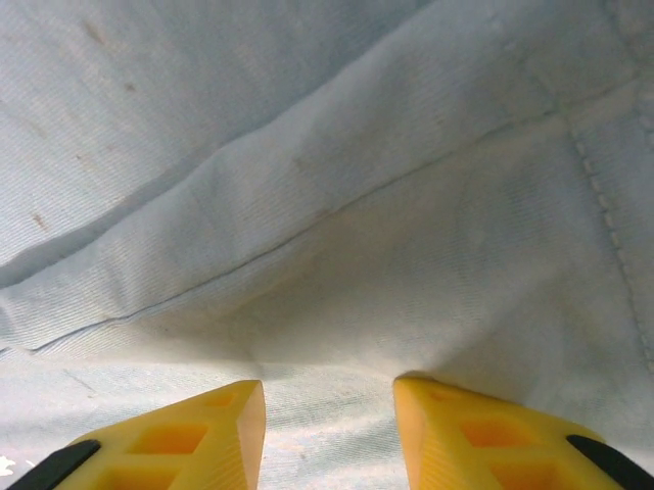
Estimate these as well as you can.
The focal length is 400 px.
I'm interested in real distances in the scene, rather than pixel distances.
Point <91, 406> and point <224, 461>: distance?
Roughly 9.1 cm.
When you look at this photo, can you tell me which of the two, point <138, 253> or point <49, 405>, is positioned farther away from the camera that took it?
That would be point <49, 405>.
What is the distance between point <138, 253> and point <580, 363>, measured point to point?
8.9 cm
